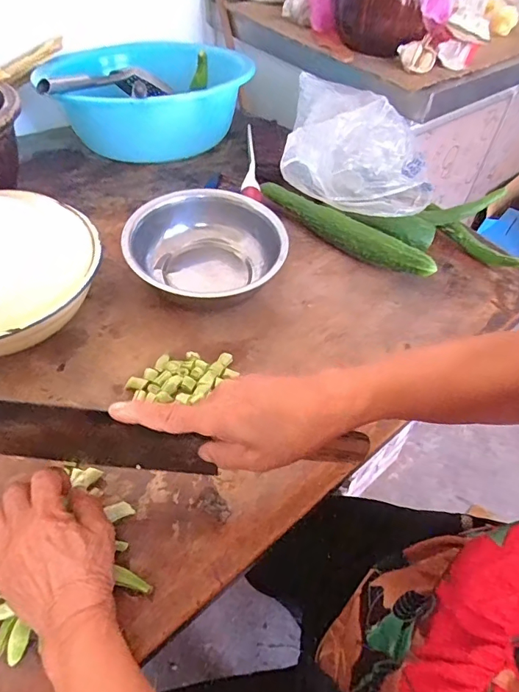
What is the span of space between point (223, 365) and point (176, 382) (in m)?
0.055

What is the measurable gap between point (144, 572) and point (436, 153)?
36.35 inches

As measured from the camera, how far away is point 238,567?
401 mm

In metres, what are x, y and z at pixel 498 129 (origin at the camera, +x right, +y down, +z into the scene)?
(0.551, -0.501, 1.042)

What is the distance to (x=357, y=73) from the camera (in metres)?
0.781

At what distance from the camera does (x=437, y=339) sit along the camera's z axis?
577mm

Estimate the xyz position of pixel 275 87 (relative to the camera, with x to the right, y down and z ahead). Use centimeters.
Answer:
(3.6, -57.8, 102.3)

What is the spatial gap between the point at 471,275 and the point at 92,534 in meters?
0.577

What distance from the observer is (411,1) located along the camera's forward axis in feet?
2.332

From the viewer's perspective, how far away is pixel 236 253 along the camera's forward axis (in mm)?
648

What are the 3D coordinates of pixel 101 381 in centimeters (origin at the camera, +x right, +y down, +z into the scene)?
(-17.5, 3.9, 51.2)

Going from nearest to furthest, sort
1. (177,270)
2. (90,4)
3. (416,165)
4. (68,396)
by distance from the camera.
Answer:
(68,396) → (177,270) → (416,165) → (90,4)

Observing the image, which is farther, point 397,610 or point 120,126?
point 120,126

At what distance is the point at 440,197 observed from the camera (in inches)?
42.54

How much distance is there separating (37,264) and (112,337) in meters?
0.113

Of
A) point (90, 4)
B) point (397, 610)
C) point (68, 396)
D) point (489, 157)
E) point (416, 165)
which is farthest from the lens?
point (90, 4)

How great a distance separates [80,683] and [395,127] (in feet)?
2.642

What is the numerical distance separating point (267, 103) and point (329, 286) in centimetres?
67.4

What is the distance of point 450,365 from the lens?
1.100 feet

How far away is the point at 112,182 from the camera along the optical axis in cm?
79.7

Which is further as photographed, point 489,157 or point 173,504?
point 489,157

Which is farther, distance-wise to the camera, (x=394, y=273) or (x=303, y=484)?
(x=394, y=273)

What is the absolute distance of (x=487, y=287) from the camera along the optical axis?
0.639 m
